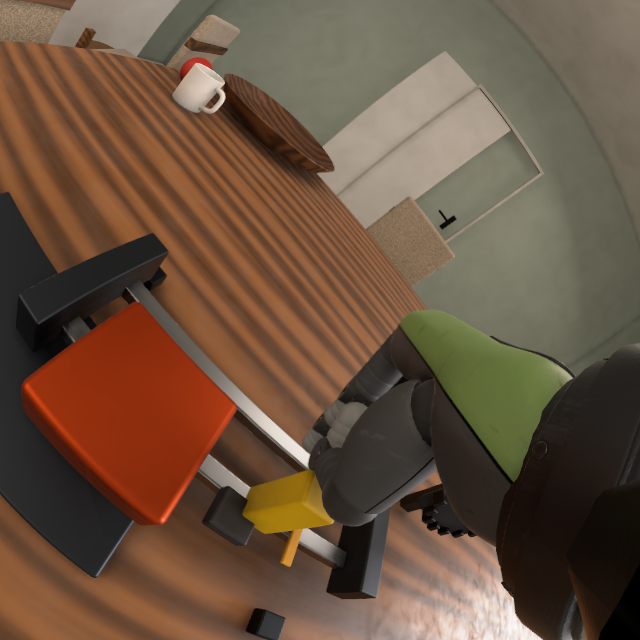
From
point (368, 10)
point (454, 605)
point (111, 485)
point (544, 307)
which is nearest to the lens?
point (111, 485)

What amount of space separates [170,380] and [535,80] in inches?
142.05

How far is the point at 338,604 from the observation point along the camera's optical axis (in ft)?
0.679

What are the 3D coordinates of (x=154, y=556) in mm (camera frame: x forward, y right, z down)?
(142, -103, 147)

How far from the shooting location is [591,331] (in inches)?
112.65

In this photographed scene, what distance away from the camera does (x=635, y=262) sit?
7.700 feet

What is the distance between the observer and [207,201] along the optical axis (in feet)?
1.328

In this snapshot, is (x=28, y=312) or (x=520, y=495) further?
(x=28, y=312)

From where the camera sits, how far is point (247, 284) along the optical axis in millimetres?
376

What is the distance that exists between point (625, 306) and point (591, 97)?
241.7 centimetres

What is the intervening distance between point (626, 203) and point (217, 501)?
4.104 meters

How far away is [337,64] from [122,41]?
2.044 meters

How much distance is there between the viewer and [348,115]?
2.601m

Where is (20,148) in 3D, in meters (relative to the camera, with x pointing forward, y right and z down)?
(0.188, -0.304, -0.174)

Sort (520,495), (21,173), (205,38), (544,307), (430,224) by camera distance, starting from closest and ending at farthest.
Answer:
(520,495)
(21,173)
(205,38)
(430,224)
(544,307)

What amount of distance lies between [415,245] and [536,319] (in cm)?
233.1

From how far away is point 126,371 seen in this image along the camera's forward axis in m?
0.137

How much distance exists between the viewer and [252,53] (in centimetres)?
244.6

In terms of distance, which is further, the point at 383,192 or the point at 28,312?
the point at 383,192

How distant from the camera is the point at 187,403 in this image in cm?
15.6

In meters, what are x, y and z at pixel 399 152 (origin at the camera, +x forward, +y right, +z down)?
(2.566, 0.720, -1.517)

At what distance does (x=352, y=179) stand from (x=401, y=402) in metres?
3.026
